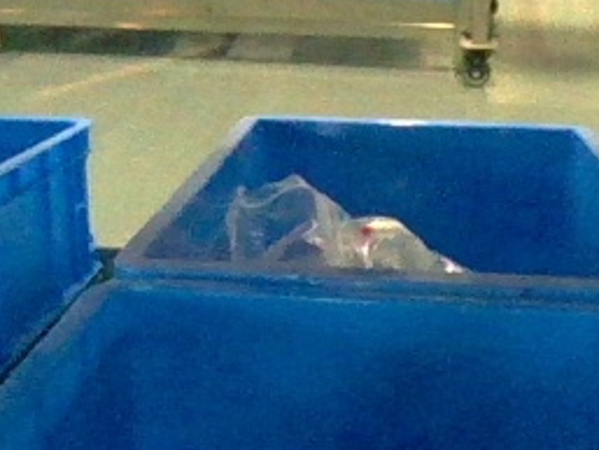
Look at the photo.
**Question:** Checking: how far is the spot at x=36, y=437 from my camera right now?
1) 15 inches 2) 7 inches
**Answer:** 1) 15 inches

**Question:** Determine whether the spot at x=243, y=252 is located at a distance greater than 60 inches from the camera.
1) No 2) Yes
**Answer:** 1) No

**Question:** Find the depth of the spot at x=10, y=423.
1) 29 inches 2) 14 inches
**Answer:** 2) 14 inches

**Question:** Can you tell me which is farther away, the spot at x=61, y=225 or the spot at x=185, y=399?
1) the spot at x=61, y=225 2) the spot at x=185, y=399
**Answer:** 1) the spot at x=61, y=225

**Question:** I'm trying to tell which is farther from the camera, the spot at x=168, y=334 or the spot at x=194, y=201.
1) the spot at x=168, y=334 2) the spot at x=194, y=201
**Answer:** 2) the spot at x=194, y=201

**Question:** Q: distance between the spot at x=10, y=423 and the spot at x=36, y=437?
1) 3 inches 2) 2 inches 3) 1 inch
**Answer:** 3) 1 inch

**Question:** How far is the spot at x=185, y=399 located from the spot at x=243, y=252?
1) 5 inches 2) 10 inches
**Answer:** 2) 10 inches

